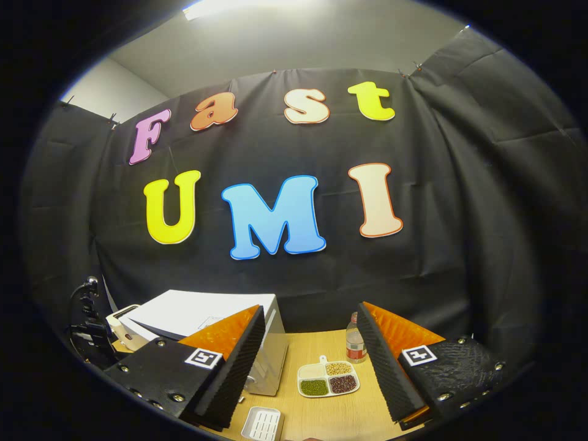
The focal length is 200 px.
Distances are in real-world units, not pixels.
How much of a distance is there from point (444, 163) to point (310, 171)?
1.849 ft

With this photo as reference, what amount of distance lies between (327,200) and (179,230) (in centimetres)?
58.3

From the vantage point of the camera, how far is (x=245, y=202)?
69.1 centimetres

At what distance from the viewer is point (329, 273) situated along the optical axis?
2.194ft

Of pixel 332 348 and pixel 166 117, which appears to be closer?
pixel 332 348

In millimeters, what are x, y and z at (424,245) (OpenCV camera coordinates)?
(488, 104, 612)

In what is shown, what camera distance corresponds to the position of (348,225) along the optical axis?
673 mm

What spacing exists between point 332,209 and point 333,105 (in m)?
0.509

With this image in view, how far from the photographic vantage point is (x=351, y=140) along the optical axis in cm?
68.2

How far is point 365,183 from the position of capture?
0.668m

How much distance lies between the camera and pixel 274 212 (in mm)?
689

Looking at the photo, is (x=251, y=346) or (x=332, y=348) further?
(x=332, y=348)

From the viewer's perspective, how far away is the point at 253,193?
690 millimetres

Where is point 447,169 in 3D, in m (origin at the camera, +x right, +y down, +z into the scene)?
(0.616, -0.240, 0.589)

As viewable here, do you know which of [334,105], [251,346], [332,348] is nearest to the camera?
[251,346]

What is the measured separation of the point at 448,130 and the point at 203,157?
1032 millimetres

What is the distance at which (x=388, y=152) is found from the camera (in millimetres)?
666

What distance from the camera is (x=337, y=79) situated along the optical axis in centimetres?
68.5

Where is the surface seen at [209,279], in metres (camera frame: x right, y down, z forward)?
(-0.336, 0.258, 0.685)

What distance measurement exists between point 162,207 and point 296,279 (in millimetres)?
632

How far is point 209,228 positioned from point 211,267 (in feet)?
0.558

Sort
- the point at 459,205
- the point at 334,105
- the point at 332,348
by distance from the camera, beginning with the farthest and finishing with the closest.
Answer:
1. the point at 334,105
2. the point at 459,205
3. the point at 332,348

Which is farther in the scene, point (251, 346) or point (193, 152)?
point (193, 152)
